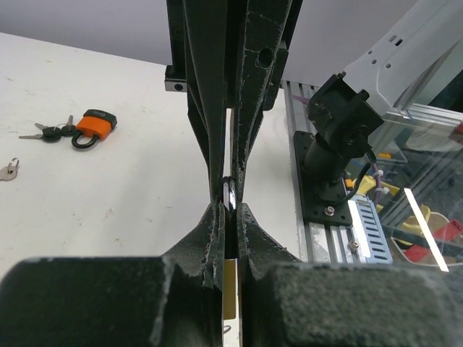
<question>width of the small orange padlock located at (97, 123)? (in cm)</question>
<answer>Probably around 4.4 cm.</answer>
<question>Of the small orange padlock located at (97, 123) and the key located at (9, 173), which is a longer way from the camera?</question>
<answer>The small orange padlock sits farther back.</answer>
